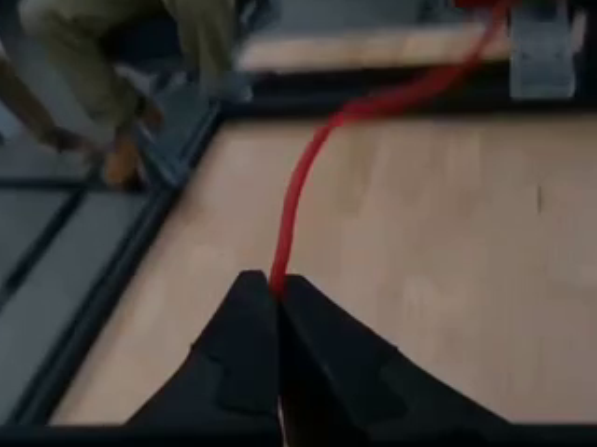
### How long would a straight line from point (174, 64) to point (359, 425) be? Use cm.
I get 172.7cm.

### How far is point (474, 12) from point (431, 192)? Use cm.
I'd say 143.1cm.

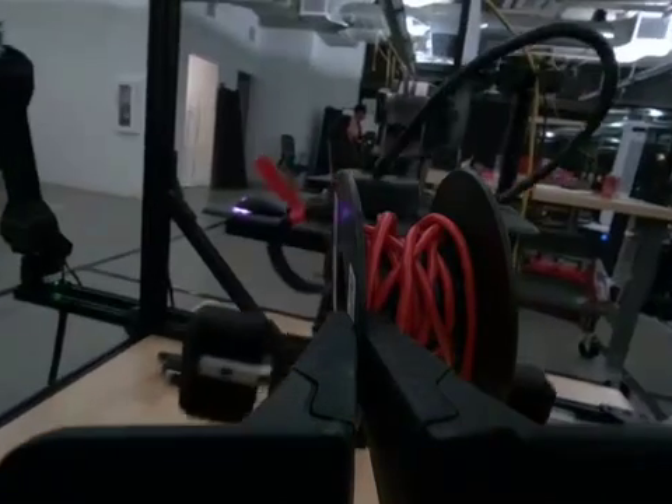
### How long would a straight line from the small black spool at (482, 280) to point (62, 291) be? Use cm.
I get 82.6cm.

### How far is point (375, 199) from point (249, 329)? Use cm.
I'd say 11.6cm.

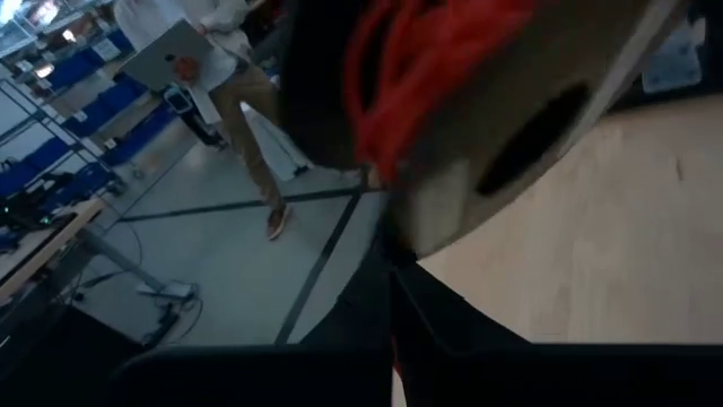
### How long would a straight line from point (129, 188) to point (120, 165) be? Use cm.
I get 32.1cm.

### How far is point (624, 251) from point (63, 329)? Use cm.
I'd say 192.0cm.

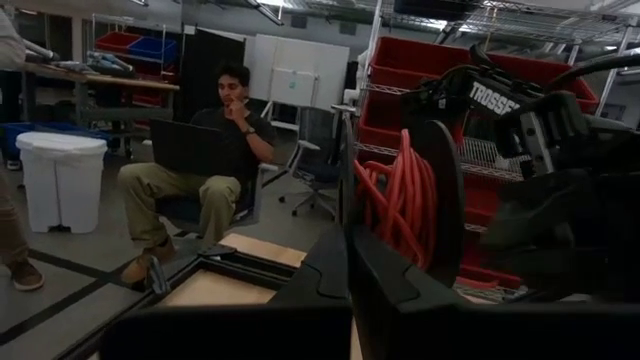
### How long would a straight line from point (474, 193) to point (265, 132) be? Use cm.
I get 131.6cm.

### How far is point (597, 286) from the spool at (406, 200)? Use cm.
I'd say 16.1cm.

